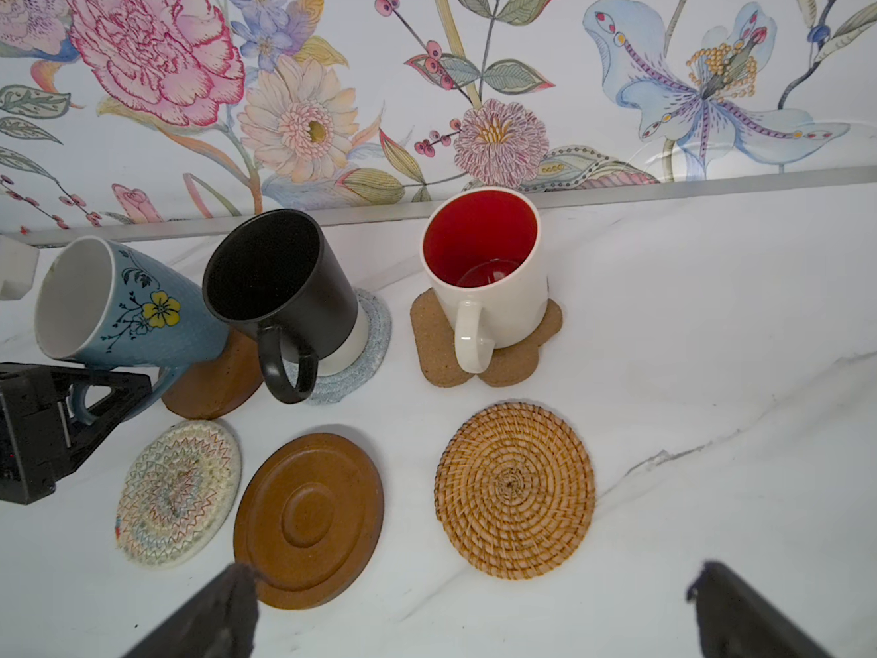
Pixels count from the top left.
Want the light blue mug closer to the image centre? Push it from which side, right or left? left
Cutting the print down the middle and keeping only the left piece, would you still have most of the light blue mug? yes
